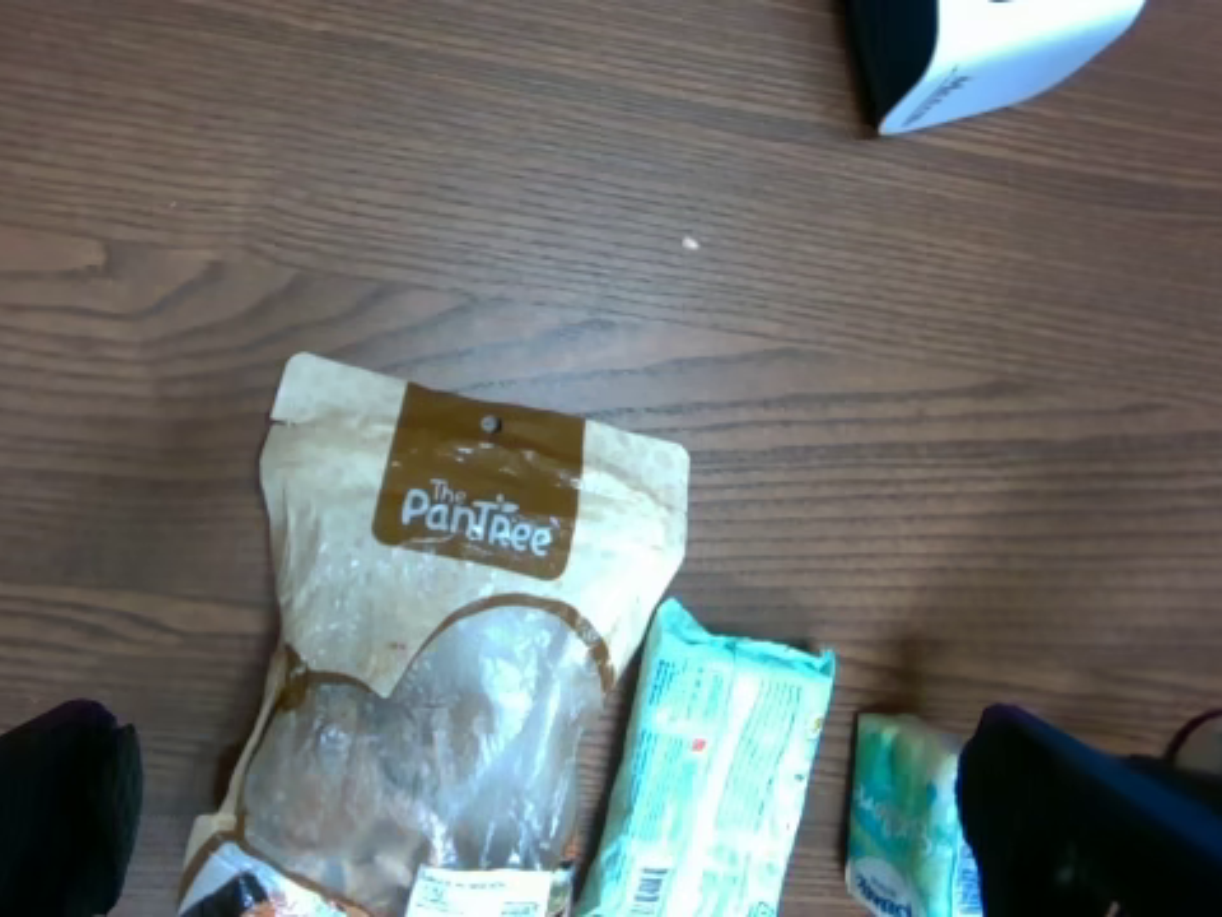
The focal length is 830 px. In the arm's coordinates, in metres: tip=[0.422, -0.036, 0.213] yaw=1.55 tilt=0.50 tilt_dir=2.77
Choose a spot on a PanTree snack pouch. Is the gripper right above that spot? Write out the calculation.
PanTree snack pouch: pixel (482, 520)
Spot straight below the gripper: (416, 565)
Offset right in the picture ≈ 0.023 m
Offset up in the picture ≈ 0.014 m
Picture right, in the arm's axes = (cos(yaw), sin(yaw)) = (cos(1.55), sin(1.55)) = (0.021, 1.000)
Picture up, in the arm's axes = (-sin(yaw), cos(yaw)) = (-1.000, 0.021)
Move = offset right * picture right + offset up * picture up = 0.023 * (0.021, 1.000) + 0.014 * (-1.000, 0.021) = (-0.014, 0.023) m
Goal = tip + move = (0.422, -0.036) + (-0.014, 0.023) = (0.408, -0.013) m
Length of the move = sqrt((-0.014)^2 + 0.023^2) = 0.027 m
Lined up (within 0.02 m)? 0.027 >= 0.02, so no
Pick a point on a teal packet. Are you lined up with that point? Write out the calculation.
Teal packet: pixel (731, 704)
Spot straight below the gripper: (416, 565)
Offset right in the picture ≈ 0.116 m
Offset up in the picture ≈ -0.053 m
Picture right, in the arm's axes = (cos(yaw), sin(yaw)) = (cos(1.55), sin(1.55)) = (0.021, 1.000)
Picture up, in the arm's axes = (-sin(yaw), cos(yaw)) = (-1.000, 0.021)
Move = offset right * picture right + offset up * picture up = 0.116 * (0.021, 1.000) + (-0.053) * (-1.000, 0.021) = (0.055, 0.115) m
Goal = tip + move = (0.422, -0.036) + (0.055, 0.115) = (0.477, 0.079) m
Length of the move = sqrt(0.055^2 + 0.115^2) = 0.127 m
Lined up (within 0.02 m)? 0.127 >= 0.02, so no
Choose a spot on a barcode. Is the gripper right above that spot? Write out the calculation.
Barcode: pixel (653, 877)
Spot straight below the gripper: (416, 565)
Offset right in the picture ≈ 0.088 m
Offset up in the picture ≈ -0.117 m
Picture right, in the arm's axes = (cos(yaw), sin(yaw)) = (cos(1.55), sin(1.55)) = (0.021, 1.000)
Picture up, in the arm's axes = (-sin(yaw), cos(yaw)) = (-1.000, 0.021)
Move = offset right * picture right + offset up * picture up = 0.088 * (0.021, 1.000) + (-0.117) * (-1.000, 0.021) = (0.119, 0.086) m
Goal = tip + move = (0.422, -0.036) + (0.119, 0.086) = (0.541, 0.050) m
Length of the move = sqrt(0.119^2 + 0.086^2) = 0.147 m
Lined up (within 0.02 m)? 0.147 >= 0.02, so no
